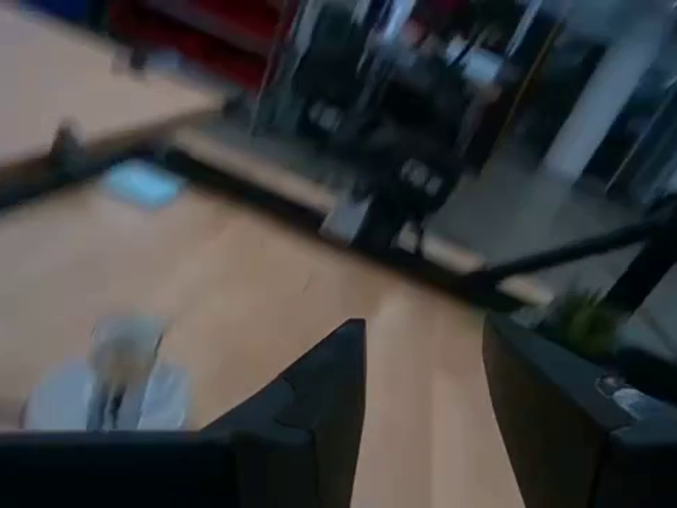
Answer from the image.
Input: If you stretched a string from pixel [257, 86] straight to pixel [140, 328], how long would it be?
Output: The real-world distance between pixel [257, 86] and pixel [140, 328] is approximately 329.7 centimetres.
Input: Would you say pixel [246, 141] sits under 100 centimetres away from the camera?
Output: Nope.
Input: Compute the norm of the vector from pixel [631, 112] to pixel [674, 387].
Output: Measured point to point, pixel [631, 112] and pixel [674, 387] are 449.9 centimetres apart.
